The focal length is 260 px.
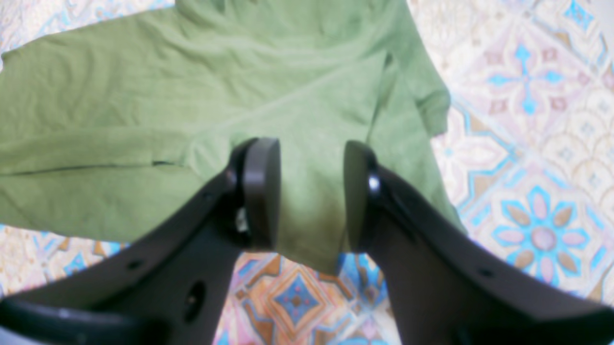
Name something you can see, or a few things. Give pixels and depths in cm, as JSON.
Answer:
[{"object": "table", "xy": [528, 143], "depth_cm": 20.8}, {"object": "shirt", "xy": [192, 86], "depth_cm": 29.8}]

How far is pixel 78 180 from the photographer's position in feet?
0.978

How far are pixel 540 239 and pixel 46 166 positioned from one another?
0.507 metres

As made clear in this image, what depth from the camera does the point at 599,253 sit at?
0.601ft

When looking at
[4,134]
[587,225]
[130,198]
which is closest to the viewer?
[587,225]

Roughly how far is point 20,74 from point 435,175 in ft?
1.795

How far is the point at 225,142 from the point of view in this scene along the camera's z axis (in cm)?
27.1

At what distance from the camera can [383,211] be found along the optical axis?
3.33 inches

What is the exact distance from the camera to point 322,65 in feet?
0.876

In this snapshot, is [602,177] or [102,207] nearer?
[602,177]

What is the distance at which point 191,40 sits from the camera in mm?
312

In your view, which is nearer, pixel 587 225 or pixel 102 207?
pixel 587 225

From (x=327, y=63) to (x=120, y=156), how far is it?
248mm

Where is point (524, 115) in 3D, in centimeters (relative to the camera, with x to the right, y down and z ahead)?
(17.7, -4.7, 21.3)

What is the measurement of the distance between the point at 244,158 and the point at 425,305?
0.230ft

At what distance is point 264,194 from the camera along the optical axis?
3.46 inches

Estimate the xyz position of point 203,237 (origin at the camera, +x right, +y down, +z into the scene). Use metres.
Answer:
(-0.029, 0.018, 0.072)

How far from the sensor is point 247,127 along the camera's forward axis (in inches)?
10.64
